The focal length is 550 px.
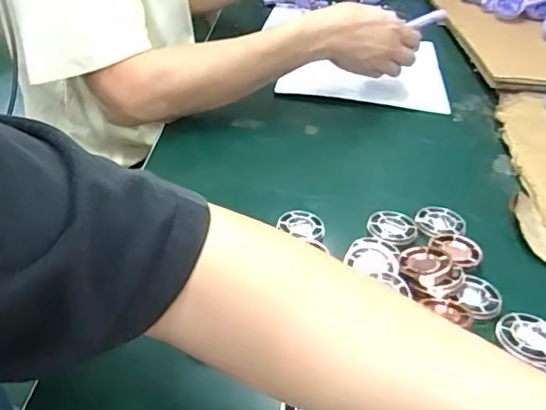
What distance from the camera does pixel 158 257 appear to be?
10.53 inches

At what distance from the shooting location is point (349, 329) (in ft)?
0.896

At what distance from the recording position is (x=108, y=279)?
254 millimetres

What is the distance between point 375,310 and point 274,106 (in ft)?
1.534

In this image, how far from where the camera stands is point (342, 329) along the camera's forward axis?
27.4 cm

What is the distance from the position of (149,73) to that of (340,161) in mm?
231

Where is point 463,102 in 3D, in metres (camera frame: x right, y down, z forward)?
(0.232, -0.130, 0.728)

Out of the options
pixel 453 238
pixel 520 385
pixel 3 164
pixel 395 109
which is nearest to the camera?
pixel 3 164

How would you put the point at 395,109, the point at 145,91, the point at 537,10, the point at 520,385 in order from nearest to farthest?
1. the point at 520,385
2. the point at 145,91
3. the point at 395,109
4. the point at 537,10

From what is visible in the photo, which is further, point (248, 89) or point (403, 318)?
point (248, 89)

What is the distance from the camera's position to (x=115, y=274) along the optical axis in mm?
256

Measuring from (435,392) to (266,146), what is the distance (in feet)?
1.345

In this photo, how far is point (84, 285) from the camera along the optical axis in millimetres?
248

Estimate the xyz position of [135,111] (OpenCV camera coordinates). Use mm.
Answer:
(-155, -105, 601)

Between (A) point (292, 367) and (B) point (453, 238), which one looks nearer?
(A) point (292, 367)

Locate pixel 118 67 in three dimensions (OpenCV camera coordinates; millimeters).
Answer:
(-170, -151, 578)

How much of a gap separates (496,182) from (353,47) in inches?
8.33

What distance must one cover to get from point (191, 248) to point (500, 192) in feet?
1.293

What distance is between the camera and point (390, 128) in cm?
69.1

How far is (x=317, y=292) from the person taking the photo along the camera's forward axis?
0.278 meters

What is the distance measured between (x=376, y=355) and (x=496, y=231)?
0.980 ft

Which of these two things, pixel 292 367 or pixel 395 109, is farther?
pixel 395 109

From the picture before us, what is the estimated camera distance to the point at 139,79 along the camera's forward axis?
0.580 meters
